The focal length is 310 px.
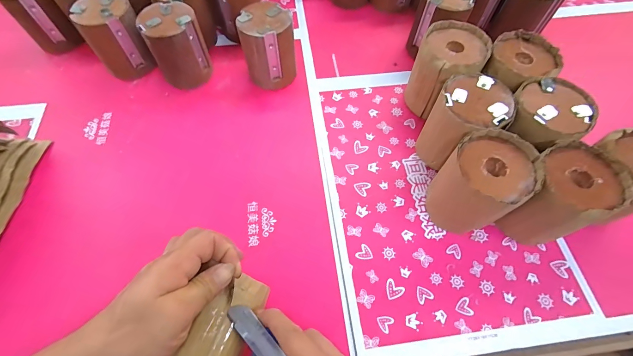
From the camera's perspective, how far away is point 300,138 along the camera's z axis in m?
0.46

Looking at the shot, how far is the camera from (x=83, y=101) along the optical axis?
483mm

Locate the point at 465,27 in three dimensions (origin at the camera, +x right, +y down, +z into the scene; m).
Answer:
(0.203, -0.205, 0.420)

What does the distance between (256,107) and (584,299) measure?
493mm

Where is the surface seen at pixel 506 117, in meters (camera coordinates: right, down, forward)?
(0.210, -0.067, 0.341)

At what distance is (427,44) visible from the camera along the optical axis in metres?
0.40

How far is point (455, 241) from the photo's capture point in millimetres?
386

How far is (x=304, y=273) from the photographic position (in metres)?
0.37

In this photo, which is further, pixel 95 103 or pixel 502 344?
pixel 95 103

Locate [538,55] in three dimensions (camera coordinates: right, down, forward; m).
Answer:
(0.285, -0.157, 0.397)

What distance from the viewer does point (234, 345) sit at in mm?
276

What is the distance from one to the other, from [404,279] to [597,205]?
0.666ft

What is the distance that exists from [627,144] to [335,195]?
32.6cm

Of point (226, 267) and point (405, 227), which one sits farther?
point (405, 227)

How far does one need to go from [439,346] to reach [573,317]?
0.516 ft

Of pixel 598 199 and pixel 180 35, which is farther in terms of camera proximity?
pixel 180 35

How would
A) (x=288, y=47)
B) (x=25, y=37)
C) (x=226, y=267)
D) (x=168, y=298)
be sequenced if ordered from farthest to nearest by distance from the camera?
(x=25, y=37)
(x=288, y=47)
(x=226, y=267)
(x=168, y=298)

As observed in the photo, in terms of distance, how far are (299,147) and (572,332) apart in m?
0.39

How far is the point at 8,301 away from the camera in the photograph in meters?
0.36

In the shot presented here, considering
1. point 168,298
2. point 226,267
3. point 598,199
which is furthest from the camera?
point 598,199

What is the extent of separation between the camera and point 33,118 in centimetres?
46.6

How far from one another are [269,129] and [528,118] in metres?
0.34

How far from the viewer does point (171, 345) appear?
0.22 metres
